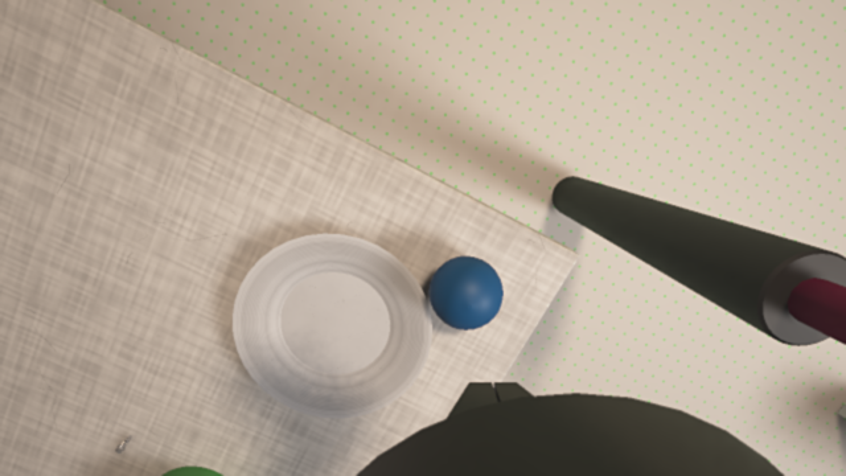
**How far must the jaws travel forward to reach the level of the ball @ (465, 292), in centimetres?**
22.7

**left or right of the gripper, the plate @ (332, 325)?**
left

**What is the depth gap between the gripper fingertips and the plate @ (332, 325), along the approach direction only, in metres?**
0.284

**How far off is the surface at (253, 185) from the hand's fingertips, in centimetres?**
33.0

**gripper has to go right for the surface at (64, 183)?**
No

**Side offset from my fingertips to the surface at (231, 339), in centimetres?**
left by 19.8

